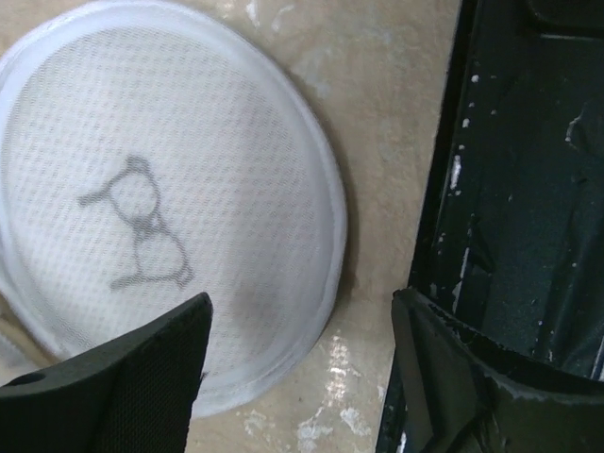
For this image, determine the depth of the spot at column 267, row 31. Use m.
I'd estimate 0.144 m.
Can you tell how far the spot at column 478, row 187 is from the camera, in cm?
I'd say 13.1 cm.
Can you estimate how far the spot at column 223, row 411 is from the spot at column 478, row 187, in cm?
Best guess: 13.1 cm.
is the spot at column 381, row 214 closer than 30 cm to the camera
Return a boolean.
true
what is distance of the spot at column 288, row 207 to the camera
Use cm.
Around 15.2 cm.
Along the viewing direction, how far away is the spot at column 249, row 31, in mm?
It's roughly 145 mm from the lens.
